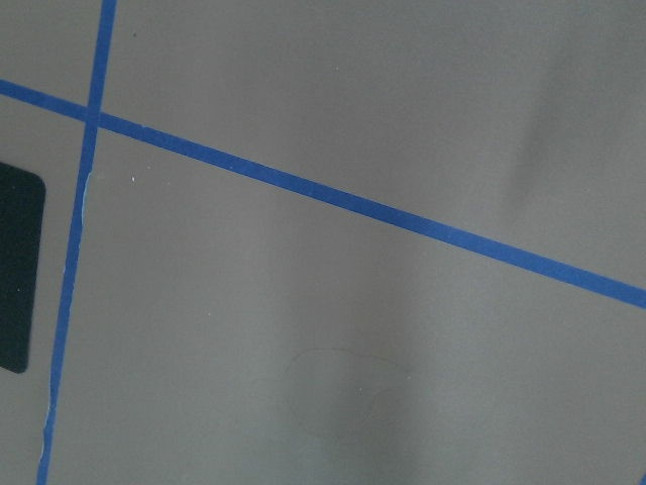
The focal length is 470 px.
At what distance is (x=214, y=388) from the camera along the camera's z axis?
33.3 cm

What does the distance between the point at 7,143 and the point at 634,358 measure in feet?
1.39

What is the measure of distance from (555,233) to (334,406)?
0.18m

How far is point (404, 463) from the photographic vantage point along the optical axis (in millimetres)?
312

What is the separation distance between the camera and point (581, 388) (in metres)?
0.27

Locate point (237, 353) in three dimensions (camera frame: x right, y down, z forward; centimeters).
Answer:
(-5.9, 7.8, 32.2)

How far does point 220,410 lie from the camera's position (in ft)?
1.10

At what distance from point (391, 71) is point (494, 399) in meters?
0.21

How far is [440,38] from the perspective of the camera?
24.8 centimetres

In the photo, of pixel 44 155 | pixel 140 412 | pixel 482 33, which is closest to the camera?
pixel 482 33

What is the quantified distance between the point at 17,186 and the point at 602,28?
376mm

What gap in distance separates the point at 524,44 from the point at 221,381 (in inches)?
11.08

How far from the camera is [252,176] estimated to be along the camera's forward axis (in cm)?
29.0

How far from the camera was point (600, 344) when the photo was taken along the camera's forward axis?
26.5cm

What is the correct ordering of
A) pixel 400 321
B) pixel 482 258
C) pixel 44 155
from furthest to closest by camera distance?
pixel 44 155 → pixel 400 321 → pixel 482 258

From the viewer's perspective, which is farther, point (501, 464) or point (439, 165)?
point (501, 464)

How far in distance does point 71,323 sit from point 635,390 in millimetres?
379

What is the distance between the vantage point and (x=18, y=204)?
0.33 m

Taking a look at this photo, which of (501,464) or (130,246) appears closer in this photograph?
(501,464)

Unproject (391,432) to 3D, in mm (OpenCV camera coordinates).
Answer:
(45, 127, 309)

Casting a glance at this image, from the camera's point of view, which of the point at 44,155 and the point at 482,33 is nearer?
the point at 482,33

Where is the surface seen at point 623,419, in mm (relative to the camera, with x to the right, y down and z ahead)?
(176, 105, 272)

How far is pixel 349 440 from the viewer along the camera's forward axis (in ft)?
1.04
